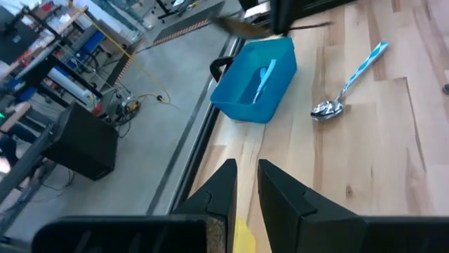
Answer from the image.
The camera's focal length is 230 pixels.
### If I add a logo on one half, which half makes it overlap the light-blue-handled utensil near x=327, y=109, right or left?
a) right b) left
a

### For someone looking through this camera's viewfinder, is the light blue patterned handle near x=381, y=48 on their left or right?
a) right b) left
a

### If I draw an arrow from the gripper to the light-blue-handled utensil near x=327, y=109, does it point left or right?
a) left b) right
b

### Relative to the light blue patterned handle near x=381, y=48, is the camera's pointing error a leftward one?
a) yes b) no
a

